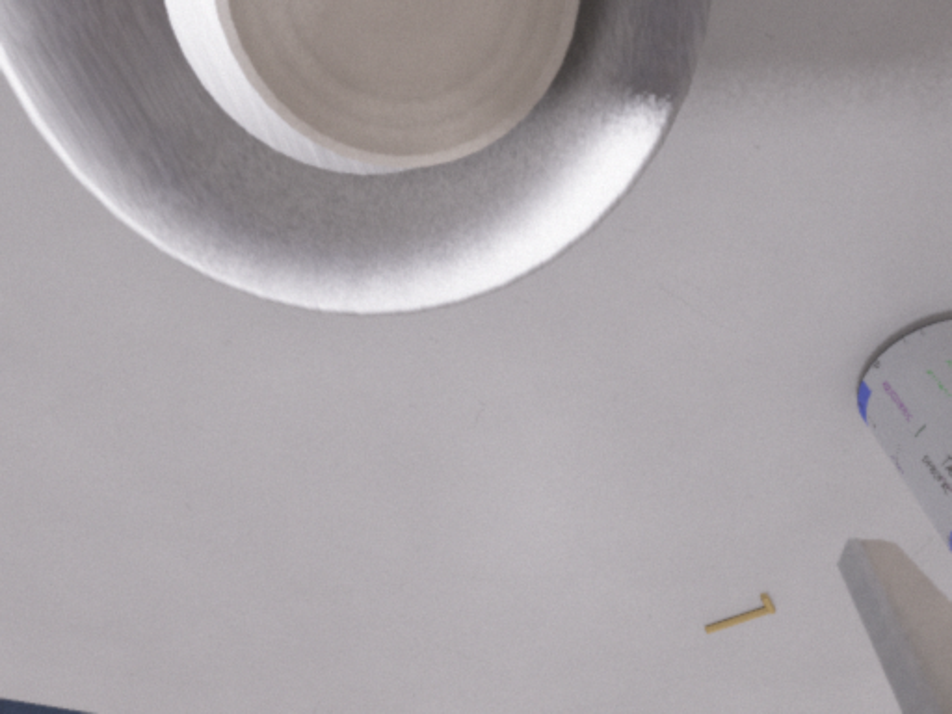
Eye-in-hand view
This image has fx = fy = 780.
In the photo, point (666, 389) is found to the right of the gripper.
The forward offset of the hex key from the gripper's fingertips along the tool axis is 15.0 centimetres.
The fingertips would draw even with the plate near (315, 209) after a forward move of 13.6 centimetres.
